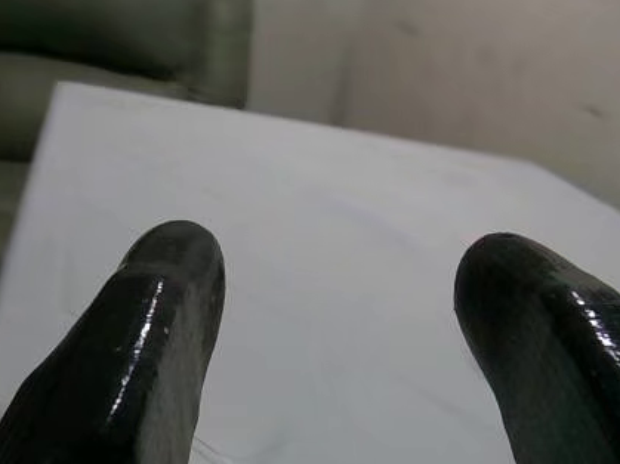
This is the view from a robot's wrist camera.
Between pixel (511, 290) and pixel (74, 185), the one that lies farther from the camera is pixel (74, 185).
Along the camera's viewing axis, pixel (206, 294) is 88 mm out.
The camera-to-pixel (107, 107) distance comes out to 678 mm.
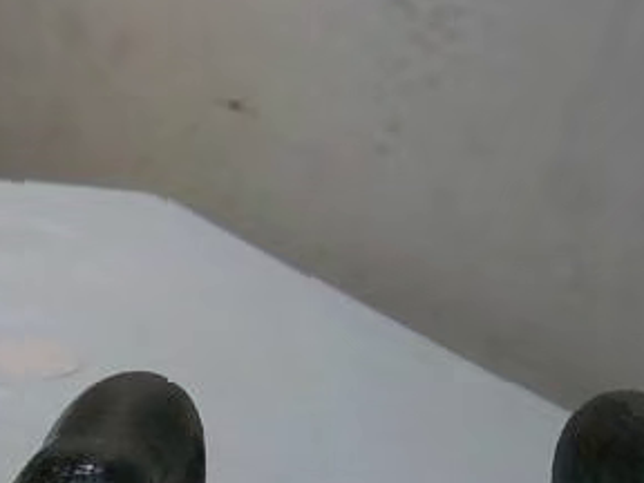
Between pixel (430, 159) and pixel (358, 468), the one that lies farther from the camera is pixel (430, 159).
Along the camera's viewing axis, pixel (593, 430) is 97 mm out.
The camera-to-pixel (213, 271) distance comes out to 800 mm.
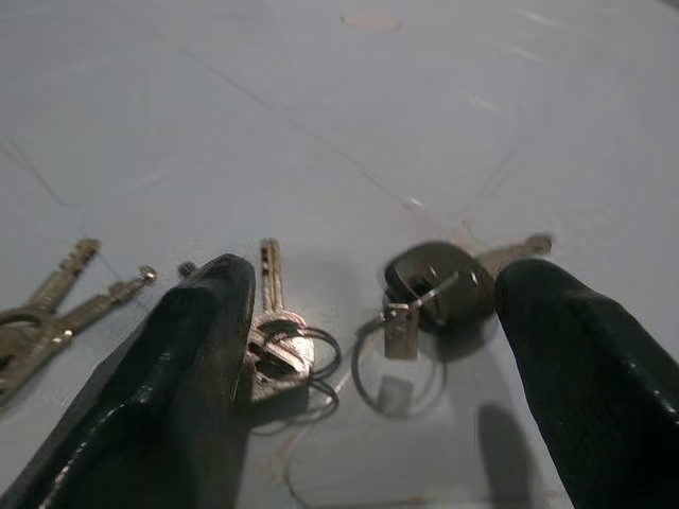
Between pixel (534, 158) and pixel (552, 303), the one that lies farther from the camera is pixel (534, 158).
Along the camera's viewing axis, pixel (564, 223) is 169 mm out.
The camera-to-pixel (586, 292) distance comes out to 78 mm.
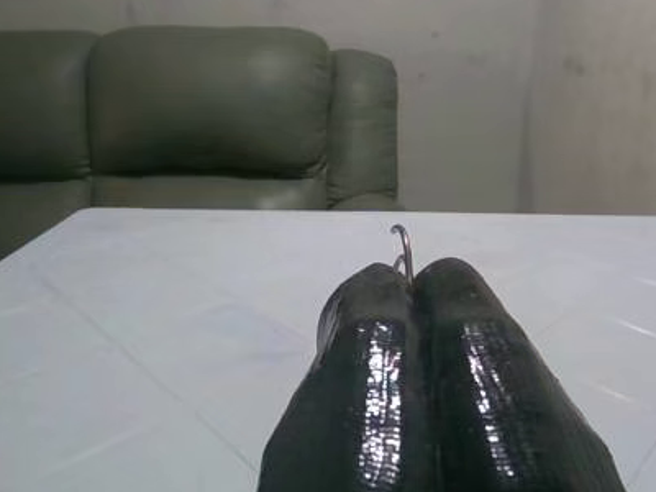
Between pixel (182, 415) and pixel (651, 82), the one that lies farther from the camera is pixel (651, 82).
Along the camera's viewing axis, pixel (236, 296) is 551 mm out.
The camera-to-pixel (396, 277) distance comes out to 92 mm.
